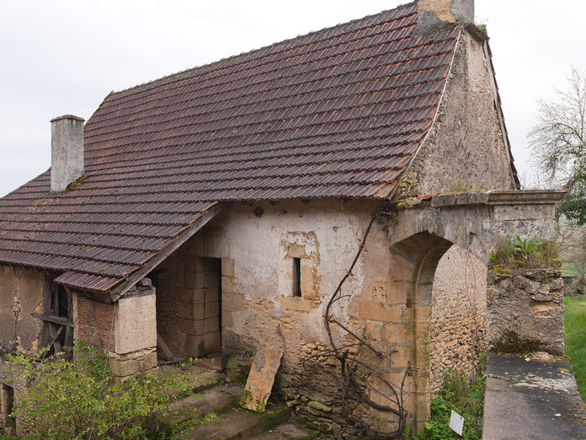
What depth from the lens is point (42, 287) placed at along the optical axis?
9275 millimetres

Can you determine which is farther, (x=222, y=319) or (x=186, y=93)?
(x=186, y=93)

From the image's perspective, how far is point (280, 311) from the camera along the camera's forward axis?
8.08 m

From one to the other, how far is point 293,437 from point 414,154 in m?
4.36

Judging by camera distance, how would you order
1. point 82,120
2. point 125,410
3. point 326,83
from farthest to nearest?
point 82,120 → point 326,83 → point 125,410

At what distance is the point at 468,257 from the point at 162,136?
7.06 metres

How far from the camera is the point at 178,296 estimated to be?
10.0 meters

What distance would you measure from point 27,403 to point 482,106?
28.5 ft

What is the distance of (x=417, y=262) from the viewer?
717 cm

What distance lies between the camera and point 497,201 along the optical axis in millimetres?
6364

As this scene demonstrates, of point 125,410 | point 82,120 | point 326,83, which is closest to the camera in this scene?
point 125,410

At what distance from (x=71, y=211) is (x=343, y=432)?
6857 millimetres

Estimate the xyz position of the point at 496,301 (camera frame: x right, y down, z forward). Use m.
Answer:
(2.07, 0.83, 5.23)

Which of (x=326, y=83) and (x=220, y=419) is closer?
(x=220, y=419)

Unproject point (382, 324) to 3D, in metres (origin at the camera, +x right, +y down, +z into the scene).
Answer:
(1.25, 1.45, 7.14)

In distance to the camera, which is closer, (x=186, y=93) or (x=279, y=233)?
(x=279, y=233)

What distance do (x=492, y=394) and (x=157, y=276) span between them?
7.58 metres

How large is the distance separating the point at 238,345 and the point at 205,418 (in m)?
1.96

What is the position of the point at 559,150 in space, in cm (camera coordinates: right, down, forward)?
(1124, -293, 2176)

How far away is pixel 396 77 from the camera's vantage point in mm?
8583

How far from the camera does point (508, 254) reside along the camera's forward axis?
5486mm

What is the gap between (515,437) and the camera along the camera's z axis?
3.48 m

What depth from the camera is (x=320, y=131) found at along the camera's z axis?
341 inches
